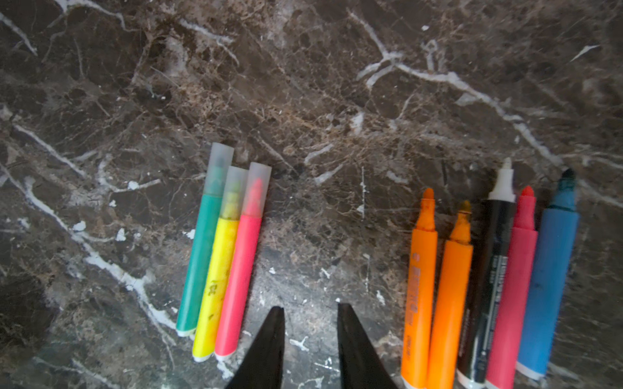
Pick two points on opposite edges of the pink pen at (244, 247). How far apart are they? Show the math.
True size ≈ 13.0 cm
Endpoints: (223, 358), (261, 164)
Size in pixels = √((261 − 223)² + (358 − 164)²) = 198 px
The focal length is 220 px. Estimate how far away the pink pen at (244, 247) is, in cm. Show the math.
Distance from the camera = focal length × true size ÷ size in pixels = 220 × 13.0 ÷ 198 = 14.4 cm
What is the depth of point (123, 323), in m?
0.176
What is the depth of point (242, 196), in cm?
15.6
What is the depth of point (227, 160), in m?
0.159
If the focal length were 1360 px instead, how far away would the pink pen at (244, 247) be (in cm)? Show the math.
Distance from the camera = focal length × true size ÷ size in pixels = 1360 × 13.0 ÷ 198 = 89.3 cm
